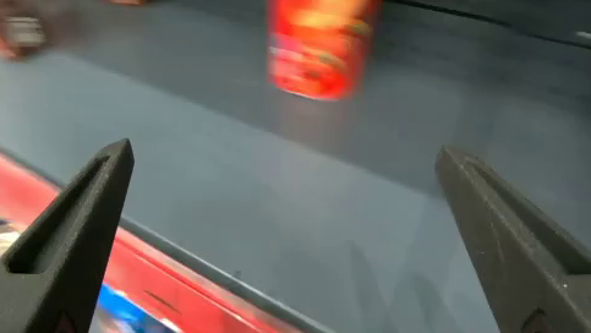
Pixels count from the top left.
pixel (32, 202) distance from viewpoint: 29 cm
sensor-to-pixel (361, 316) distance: 23 cm
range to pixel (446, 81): 41 cm
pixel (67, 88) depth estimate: 37 cm
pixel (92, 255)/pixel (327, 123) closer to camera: Pixel (92, 255)
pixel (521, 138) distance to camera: 35 cm
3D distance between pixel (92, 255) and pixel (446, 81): 39 cm
